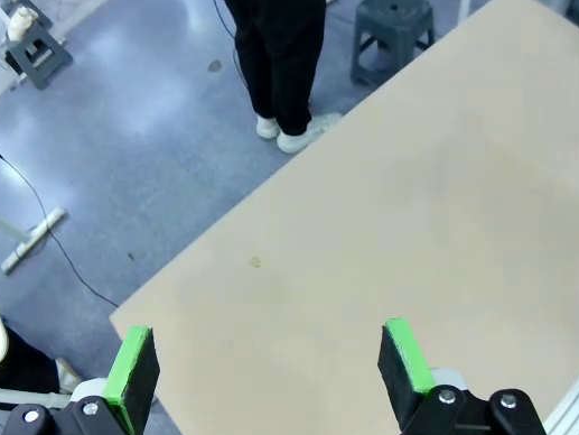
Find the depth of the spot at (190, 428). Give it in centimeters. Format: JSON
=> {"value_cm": 54.8}
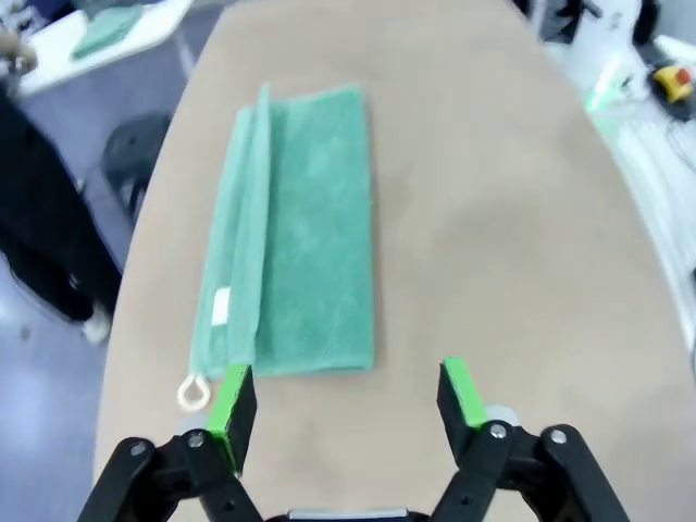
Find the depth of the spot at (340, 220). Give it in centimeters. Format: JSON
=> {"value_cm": 39.7}
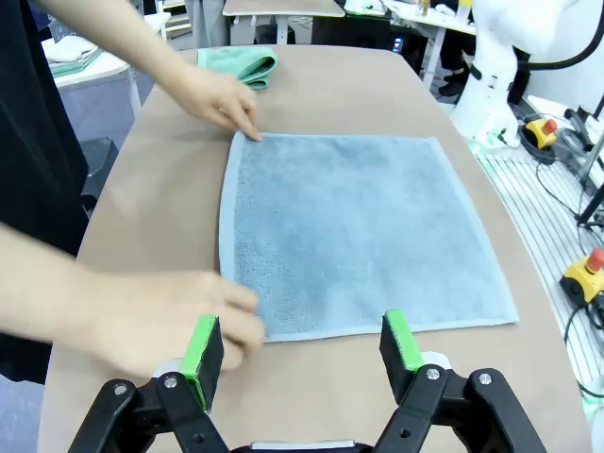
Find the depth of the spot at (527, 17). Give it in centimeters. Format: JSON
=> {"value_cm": 49.9}
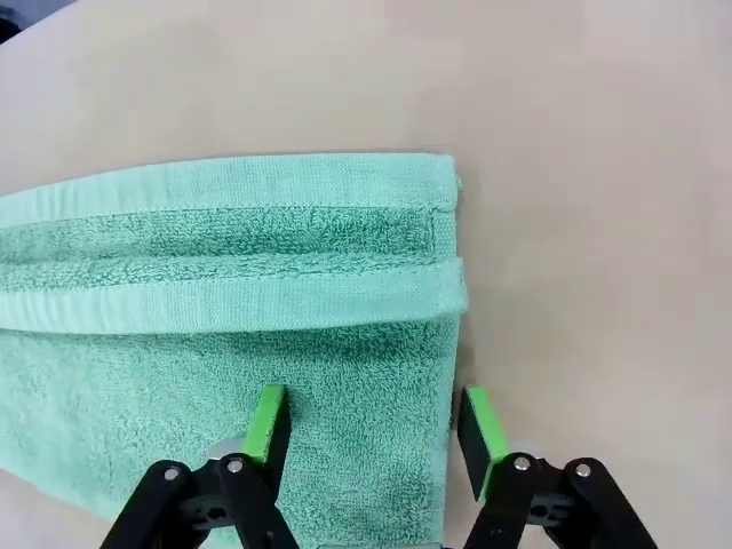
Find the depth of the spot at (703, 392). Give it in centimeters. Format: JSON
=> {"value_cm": 14.0}
